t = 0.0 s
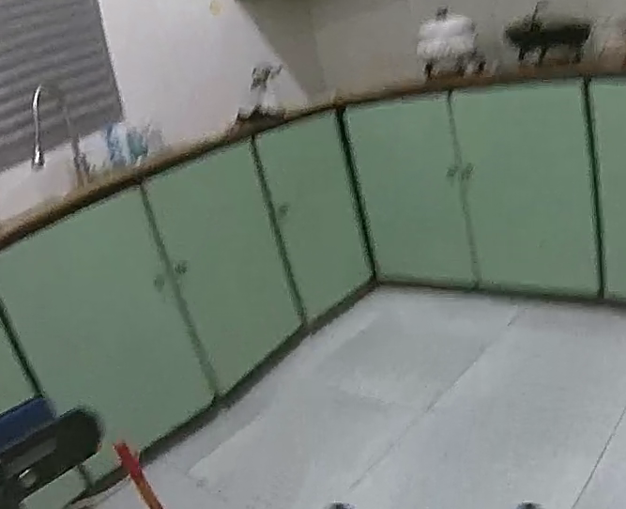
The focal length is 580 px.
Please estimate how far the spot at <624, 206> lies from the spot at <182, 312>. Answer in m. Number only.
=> 1.34
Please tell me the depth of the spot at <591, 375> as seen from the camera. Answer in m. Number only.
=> 1.39
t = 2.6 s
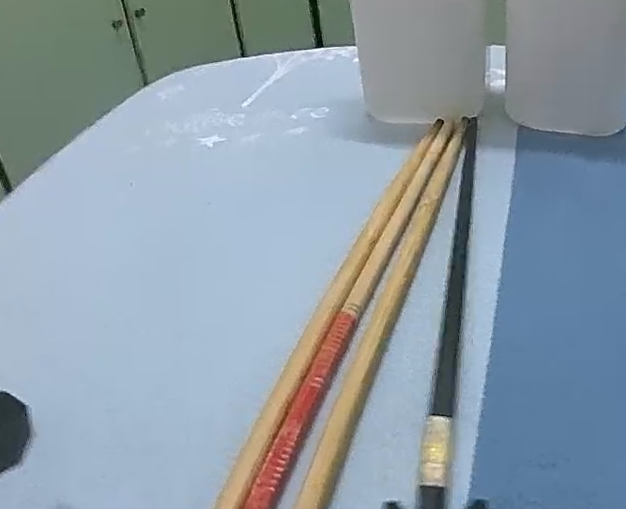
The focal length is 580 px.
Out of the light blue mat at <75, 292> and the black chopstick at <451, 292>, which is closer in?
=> black chopstick
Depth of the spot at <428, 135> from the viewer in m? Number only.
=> 0.28
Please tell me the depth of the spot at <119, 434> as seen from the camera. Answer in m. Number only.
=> 0.16
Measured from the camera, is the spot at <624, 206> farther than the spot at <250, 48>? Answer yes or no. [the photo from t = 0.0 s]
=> no
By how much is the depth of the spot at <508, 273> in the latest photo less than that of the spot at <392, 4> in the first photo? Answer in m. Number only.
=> 2.23
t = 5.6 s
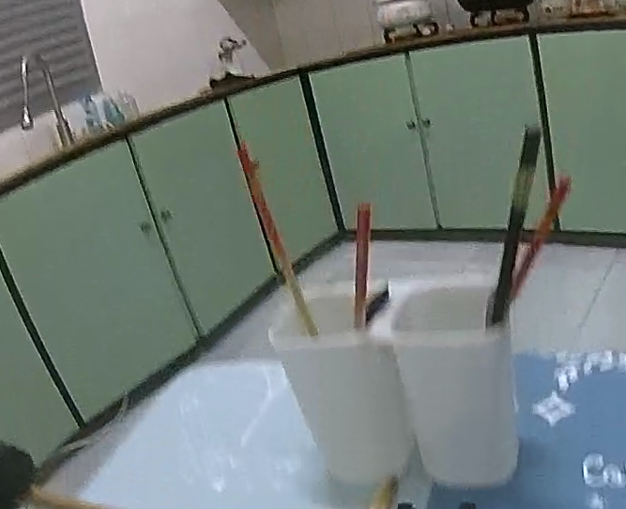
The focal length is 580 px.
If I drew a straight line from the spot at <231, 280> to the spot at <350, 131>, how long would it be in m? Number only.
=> 0.76
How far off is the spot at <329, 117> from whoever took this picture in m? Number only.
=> 2.30
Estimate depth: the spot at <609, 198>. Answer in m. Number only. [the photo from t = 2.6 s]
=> 0.22
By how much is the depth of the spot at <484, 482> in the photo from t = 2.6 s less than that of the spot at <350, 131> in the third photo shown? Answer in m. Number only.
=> 2.14
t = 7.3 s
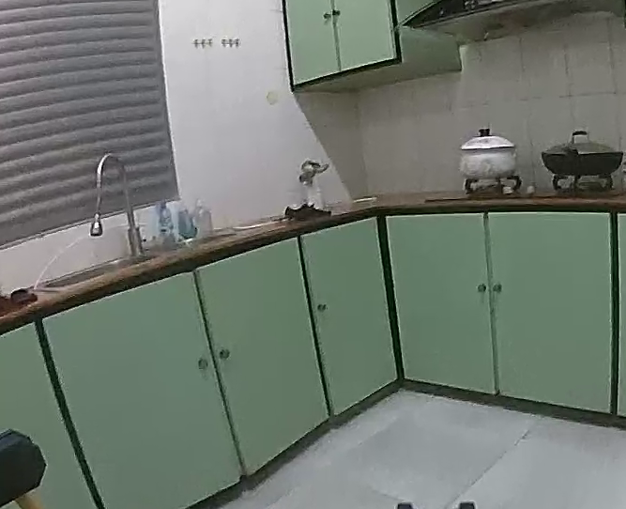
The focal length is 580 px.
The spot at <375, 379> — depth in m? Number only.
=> 2.29
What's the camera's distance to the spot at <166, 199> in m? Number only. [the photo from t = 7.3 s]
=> 2.28
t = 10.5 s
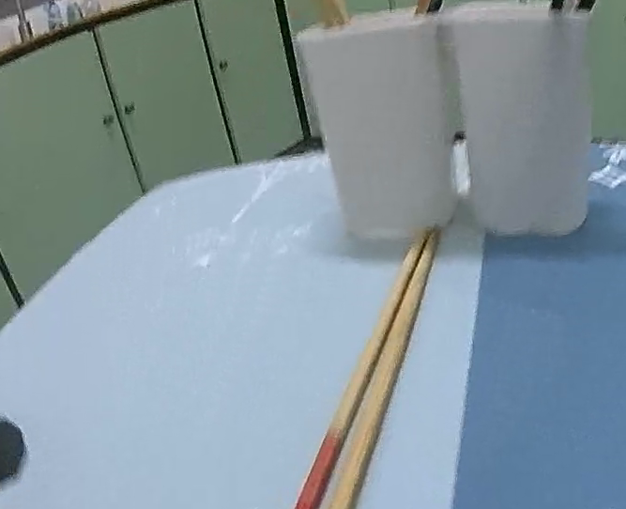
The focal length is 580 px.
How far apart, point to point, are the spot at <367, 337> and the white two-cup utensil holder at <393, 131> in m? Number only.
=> 0.11
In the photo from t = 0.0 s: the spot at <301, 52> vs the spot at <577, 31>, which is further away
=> spot at <301, 52>
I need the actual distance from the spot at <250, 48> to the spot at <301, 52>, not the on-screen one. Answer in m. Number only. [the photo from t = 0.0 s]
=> 0.32
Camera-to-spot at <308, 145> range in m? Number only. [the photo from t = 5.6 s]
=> 2.33
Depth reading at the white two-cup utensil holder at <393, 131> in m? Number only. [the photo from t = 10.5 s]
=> 0.30
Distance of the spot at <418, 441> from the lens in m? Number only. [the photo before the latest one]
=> 1.91
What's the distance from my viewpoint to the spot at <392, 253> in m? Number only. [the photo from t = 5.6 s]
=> 2.25
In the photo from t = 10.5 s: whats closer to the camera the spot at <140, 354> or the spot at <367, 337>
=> spot at <367, 337>
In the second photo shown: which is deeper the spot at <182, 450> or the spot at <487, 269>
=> spot at <487, 269>
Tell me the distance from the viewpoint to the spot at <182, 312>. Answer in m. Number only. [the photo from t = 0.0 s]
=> 1.67
